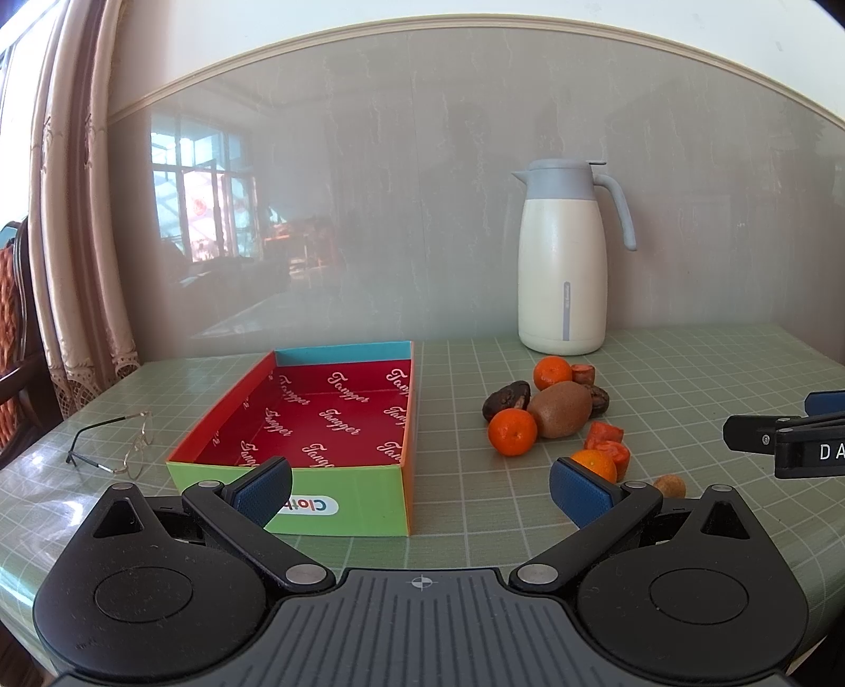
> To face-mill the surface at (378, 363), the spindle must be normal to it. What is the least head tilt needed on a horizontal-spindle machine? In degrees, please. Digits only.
5
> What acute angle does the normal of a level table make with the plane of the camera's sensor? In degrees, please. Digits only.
19
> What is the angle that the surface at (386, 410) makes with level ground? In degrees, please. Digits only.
1
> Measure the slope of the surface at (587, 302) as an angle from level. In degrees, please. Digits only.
86
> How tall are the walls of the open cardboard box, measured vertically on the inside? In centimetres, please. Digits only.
5.6
